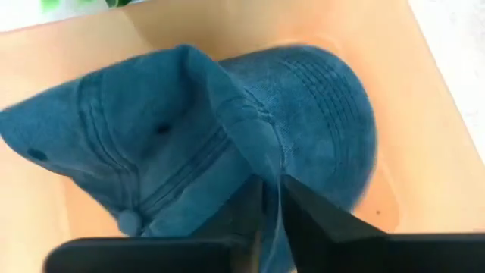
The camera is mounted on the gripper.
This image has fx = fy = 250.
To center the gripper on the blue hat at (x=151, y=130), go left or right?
Left
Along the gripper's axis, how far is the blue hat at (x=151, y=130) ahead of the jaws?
0.018 m
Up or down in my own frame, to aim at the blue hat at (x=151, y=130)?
Up
